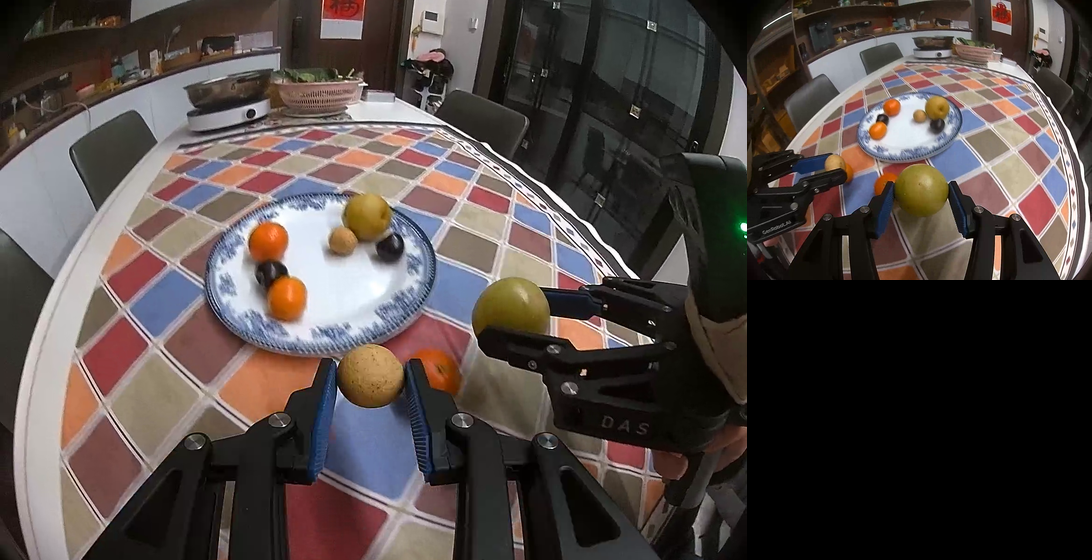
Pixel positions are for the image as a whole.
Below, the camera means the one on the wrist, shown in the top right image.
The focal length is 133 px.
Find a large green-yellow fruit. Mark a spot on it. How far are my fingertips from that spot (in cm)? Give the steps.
Where the fingertips would meet: at (922, 185), depth ≈ 12.9 cm
Large green-yellow fruit: at (921, 189), depth ≈ 9.9 cm
Ahead = object depth - fingertip depth = 9.9 - 12.9 = -3.0 cm
Right of the fingertips ≈ -0.1 cm
Down from the fingertips ≈ -0.5 cm
Distance = √(ahead² + right² + down²) = √((-3.0)² + (-0.1)² + (-0.5)²) = 3.0 cm
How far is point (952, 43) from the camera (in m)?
0.60
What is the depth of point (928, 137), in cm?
23.7
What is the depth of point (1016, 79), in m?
0.45
